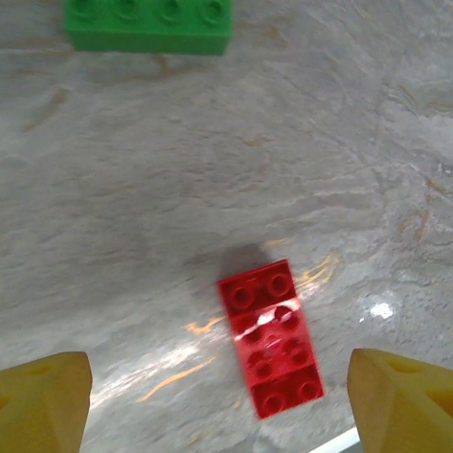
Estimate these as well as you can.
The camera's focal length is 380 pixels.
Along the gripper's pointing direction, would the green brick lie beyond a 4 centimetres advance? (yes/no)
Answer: Yes.
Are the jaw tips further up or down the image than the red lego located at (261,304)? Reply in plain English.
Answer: The jaw tips are further down in the image.
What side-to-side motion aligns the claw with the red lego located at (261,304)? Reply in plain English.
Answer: The side-to-side move that centers the gripper on the red lego located at (261,304) is 1.9 centimetres to the right.
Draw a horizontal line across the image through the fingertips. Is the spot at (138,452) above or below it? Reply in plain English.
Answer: In the image, the spot at (138,452) is below the fingertips.
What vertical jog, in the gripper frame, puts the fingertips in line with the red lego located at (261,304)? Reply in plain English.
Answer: The gripper's vertical error to the red lego located at (261,304), expressed in its own frame, is 2.4 centimetres down.
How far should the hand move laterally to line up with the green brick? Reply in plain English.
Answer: Lining my fingers up with the green brick takes a sideways move of 3.0 centimetres to the left.
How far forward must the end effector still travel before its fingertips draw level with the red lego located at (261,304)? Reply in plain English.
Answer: Measured along the approach axis, the fingertips are short of the red lego located at (261,304) by 6.0 centimetres.
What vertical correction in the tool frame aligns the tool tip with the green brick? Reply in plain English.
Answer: From the hand camera's perspective, the green brick is offset from the gripper centerline by 8.1 centimetres up.
